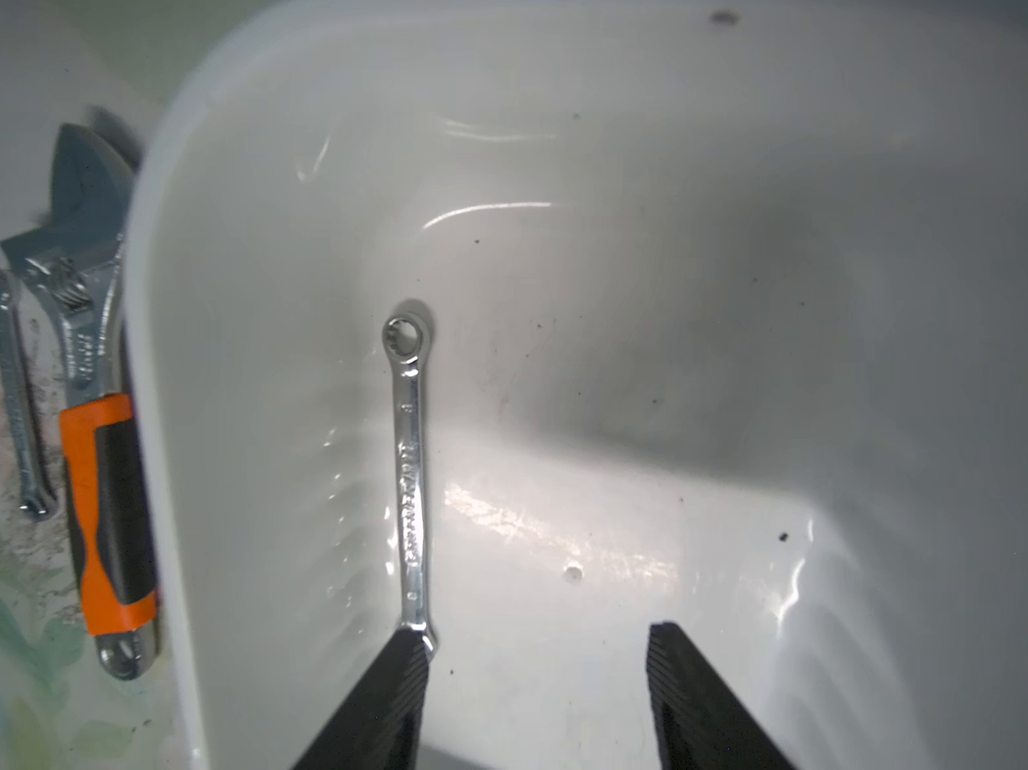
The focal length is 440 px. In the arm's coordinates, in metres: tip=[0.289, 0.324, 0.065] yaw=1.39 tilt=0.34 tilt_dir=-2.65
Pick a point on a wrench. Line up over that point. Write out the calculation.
Wrench: at (19, 417)
Spot straight below the gripper: (558, 526)
Gap right in the image ≈ -0.228 m
Gap up in the image ≈ 0.021 m
Image right, in the arm's axes = (cos(yaw), sin(yaw)) = (cos(1.39), sin(1.39)) = (0.180, 0.984)
Image up, in the arm's axes = (-sin(yaw), cos(yaw)) = (-0.984, 0.180)
Move = gap right × image right + gap up × image up = -0.228 × (0.180, 0.984) + 0.021 × (-0.984, 0.180) = (-0.062, -0.221) m
Target = tip + move = (0.289, 0.324) + (-0.062, -0.221) = (0.227, 0.103) m
Distance to move = √((-0.062)² + (-0.221)²) = 0.230 m
Lined up before the move (within 0.02 m)? 0.230 ≥ 0.02, so no
